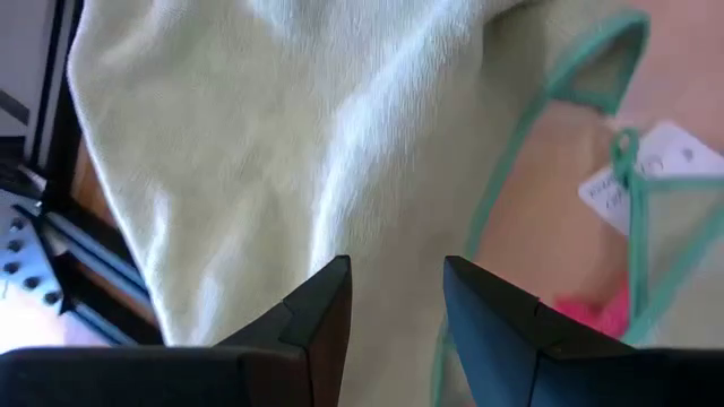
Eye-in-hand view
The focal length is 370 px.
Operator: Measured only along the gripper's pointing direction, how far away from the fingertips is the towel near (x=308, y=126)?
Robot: 0.109 metres
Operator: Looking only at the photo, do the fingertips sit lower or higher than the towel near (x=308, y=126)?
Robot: lower
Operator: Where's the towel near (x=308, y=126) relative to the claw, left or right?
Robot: left
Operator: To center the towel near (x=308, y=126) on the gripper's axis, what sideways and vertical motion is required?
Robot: left: 0.042 metres, then up: 0.028 metres
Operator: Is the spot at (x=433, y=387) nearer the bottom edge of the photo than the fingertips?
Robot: yes
